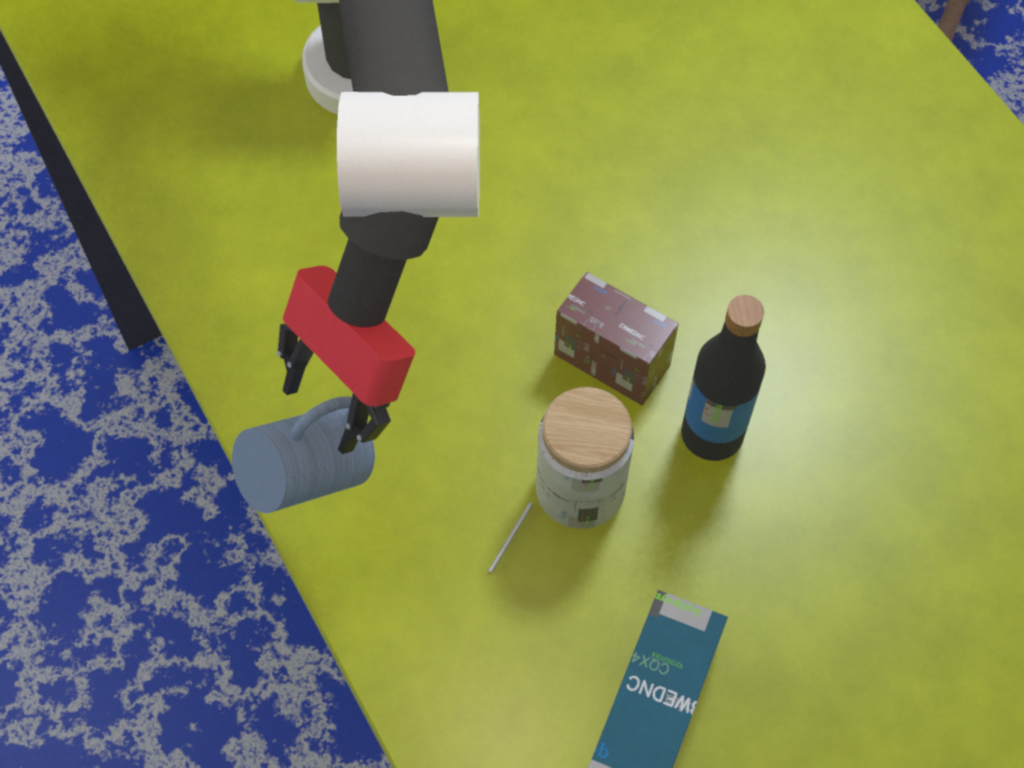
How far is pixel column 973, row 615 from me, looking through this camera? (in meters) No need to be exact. 1.4 m
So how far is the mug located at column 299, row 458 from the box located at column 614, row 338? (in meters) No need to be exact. 0.3 m
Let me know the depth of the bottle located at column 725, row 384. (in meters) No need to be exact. 1.3 m
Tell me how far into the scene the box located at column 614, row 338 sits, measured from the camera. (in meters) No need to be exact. 1.4 m
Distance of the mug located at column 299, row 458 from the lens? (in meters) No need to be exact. 1.3 m
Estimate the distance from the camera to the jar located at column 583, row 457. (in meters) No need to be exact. 1.3 m
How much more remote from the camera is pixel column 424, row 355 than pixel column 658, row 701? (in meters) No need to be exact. 0.2 m
